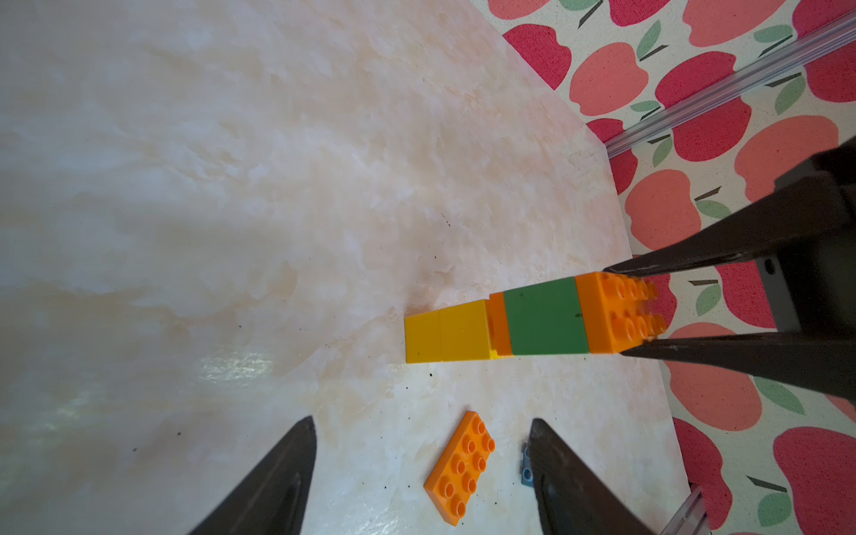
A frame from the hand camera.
Relative to the hand, does the orange brick at (450, 485) fall on the left or right? -> right
Along the line the hand is pointing, how far ahead of the fingertips does the green brick at (542, 307) lie? -> 58 millimetres
remaining end effector advance to the orange brick at (450, 485)? -> 55 millimetres
Is the green brick at (542, 307) leftwards compared to the claw? Return a boolean. -> false
